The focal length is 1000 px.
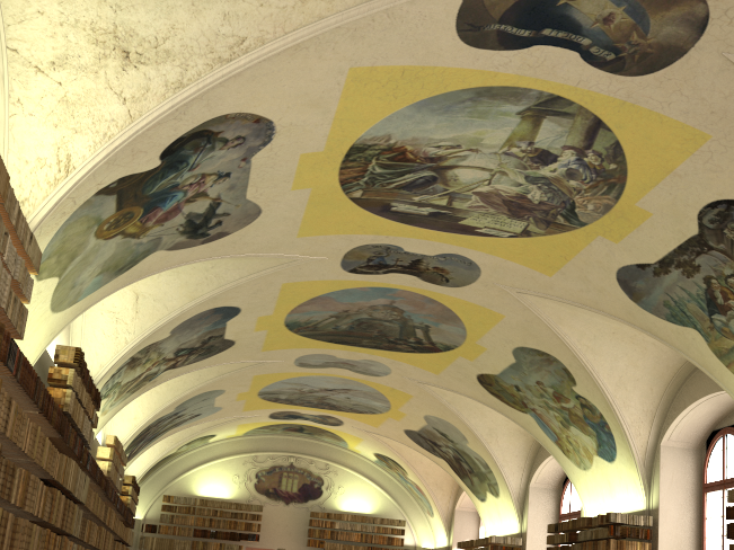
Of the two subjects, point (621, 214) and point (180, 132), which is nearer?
point (180, 132)

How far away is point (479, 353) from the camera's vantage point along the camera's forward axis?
21174mm

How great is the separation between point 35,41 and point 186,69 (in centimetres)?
140

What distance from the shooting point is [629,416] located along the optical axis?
19.1 metres

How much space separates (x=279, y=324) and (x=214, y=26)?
1168 centimetres

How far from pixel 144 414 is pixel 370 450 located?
1136 cm

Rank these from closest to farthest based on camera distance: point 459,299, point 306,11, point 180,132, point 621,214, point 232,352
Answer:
point 306,11, point 180,132, point 621,214, point 459,299, point 232,352

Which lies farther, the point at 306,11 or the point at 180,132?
the point at 180,132

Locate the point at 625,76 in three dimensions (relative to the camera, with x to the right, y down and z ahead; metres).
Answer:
(2.81, -2.15, 10.94)

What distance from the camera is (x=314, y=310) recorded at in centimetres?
2027

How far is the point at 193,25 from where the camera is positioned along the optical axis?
9776 mm

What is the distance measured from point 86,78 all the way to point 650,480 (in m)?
13.8

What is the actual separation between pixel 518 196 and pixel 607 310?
342 centimetres

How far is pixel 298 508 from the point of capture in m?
35.1

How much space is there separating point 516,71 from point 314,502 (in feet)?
86.9

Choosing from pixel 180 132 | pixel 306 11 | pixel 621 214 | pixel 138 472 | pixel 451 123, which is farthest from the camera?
pixel 138 472

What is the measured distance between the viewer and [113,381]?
18886 millimetres

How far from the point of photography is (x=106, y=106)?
10.3 m

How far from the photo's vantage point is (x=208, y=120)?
1104 centimetres

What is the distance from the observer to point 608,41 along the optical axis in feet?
34.2

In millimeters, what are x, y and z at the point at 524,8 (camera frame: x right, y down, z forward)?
(1560, -2618, 10031)

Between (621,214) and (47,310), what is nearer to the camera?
(47,310)

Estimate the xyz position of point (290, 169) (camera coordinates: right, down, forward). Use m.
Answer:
(-0.99, -1.36, 13.21)
